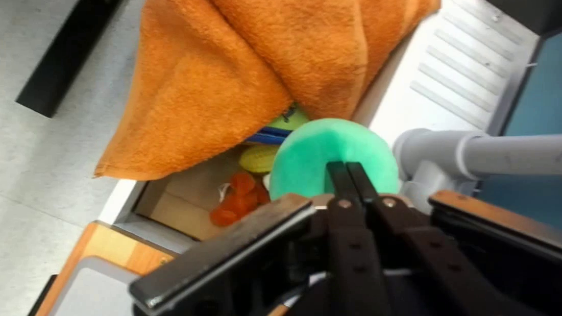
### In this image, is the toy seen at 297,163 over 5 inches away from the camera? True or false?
True

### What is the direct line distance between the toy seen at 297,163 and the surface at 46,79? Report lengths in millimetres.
Approximately 798 millimetres.

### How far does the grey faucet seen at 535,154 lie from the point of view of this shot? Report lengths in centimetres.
Around 19.3 centimetres.

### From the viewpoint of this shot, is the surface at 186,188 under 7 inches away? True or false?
False

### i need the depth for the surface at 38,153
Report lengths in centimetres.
About 79.5 centimetres from the camera.

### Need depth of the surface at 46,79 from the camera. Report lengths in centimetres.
It's about 78.2 centimetres away.

